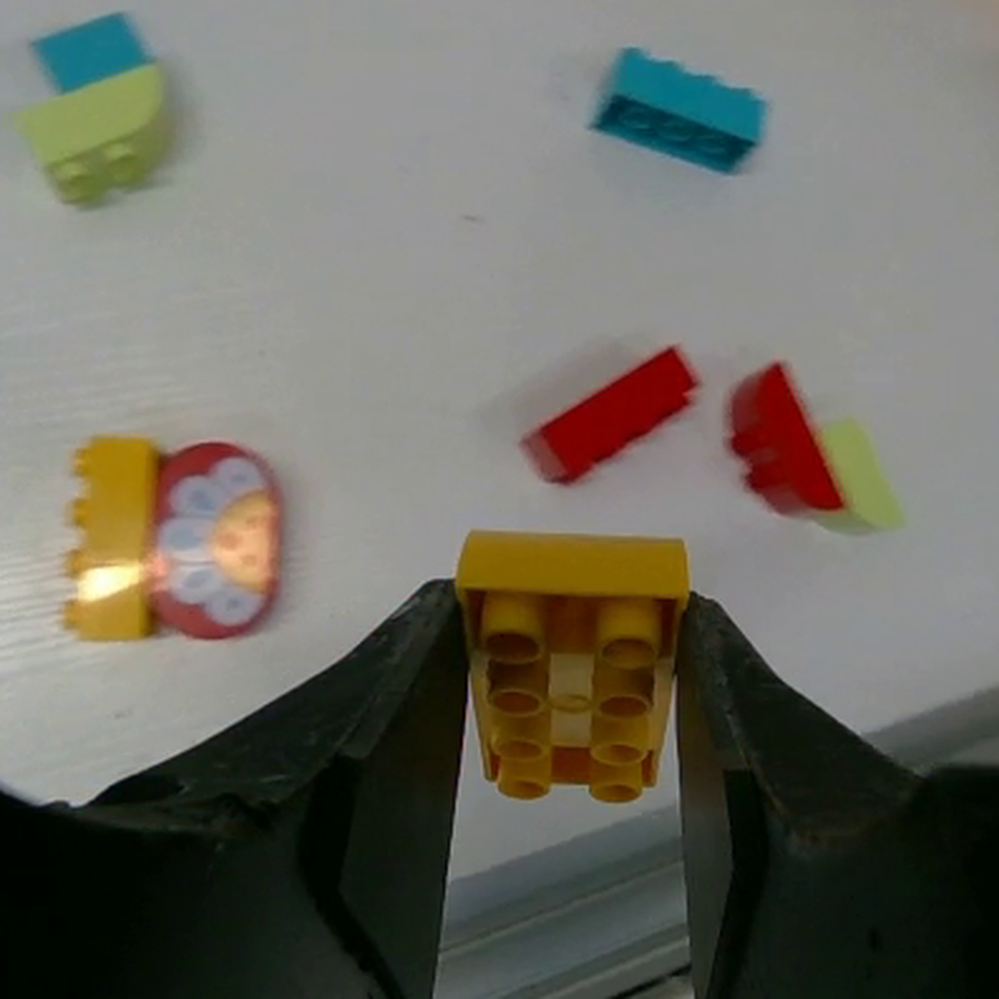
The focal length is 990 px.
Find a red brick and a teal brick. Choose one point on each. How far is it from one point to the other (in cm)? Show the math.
Red brick: at (612, 413), depth ~ 35.9 cm
Teal brick: at (678, 106), depth ~ 38.1 cm
Difference across the image ~ 12.3 cm
Depth difference = 38.1 - 35.9 = 2.2 cm
Distance = sqrt(difference across the image**2 + depth difference**2) = sqrt(12.3**2 + 2.2**2) = 12.5 cm
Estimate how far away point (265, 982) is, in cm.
6.4
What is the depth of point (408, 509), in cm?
36.4
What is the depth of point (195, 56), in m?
0.357
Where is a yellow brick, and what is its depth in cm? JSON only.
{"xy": [569, 658], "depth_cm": 14.4}
